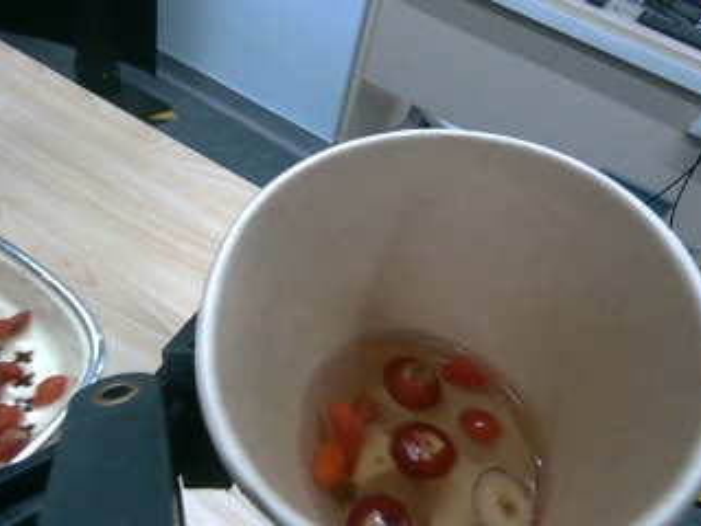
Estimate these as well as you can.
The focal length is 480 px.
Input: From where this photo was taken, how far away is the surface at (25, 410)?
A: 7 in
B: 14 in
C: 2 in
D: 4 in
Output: A
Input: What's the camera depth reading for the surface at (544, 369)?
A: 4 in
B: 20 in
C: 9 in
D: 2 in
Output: A
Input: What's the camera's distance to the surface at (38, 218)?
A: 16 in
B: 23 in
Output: A
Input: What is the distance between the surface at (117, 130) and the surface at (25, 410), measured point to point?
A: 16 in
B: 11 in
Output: A
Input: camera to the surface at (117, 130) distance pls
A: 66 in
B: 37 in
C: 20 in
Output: C
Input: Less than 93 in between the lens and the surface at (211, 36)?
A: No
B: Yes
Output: B
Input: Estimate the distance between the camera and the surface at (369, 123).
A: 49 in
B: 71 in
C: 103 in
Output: B
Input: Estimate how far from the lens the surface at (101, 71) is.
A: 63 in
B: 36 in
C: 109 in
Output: A
